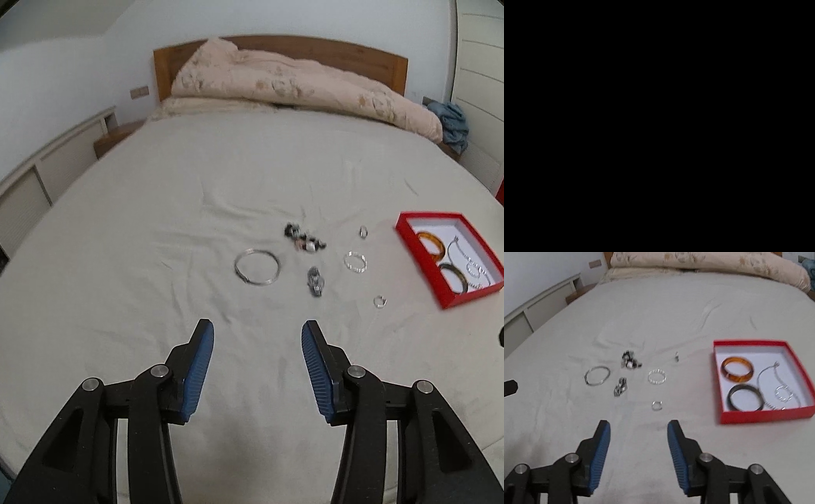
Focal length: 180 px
Question: How far does the red box @ (768, 415) lie from the point of view of this shot?
a. 5.1 centimetres
b. 14.5 centimetres
c. 24.6 centimetres
d. 8.6 centimetres
Answer: c

Question: Estimate the distance from the camera to pixel (585, 423).
a. 14.6 centimetres
b. 21.5 centimetres
c. 31.6 centimetres
d. 46.5 centimetres
Answer: c

Question: Find the depth of pixel (520, 281).
a. 162.5 centimetres
b. 101.7 centimetres
Answer: b

Question: Is it pixel (706, 440) or pixel (747, 306) that's farther from the camera?
a. pixel (706, 440)
b. pixel (747, 306)
Answer: b

Question: Estimate the distance from the camera to pixel (652, 491).
a. 11.3 centimetres
b. 21.4 centimetres
Answer: b

Question: Which of pixel (669, 404) and pixel (699, 273) is the camera farther from?
a. pixel (699, 273)
b. pixel (669, 404)
Answer: a

